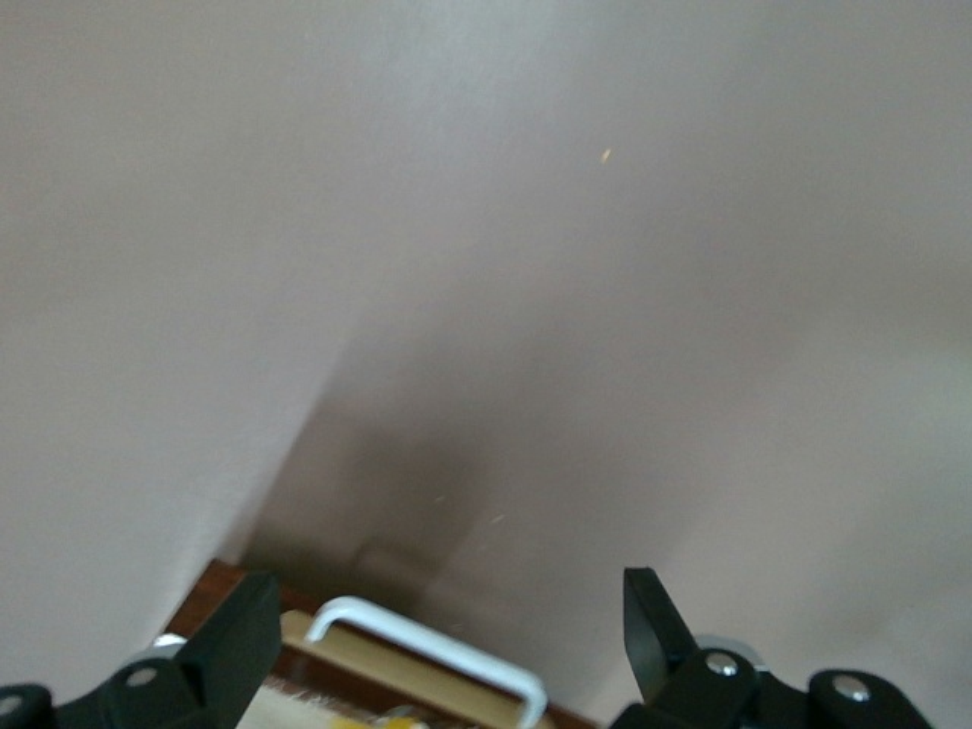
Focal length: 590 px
[request] For the TCP to reach the handle at (356, 611), what translation is needed in the TCP frame in cm?
[reply] To get to the handle at (356, 611): 7.1 centimeters to the left, 11.7 centimeters down and 19.3 centimeters forward.
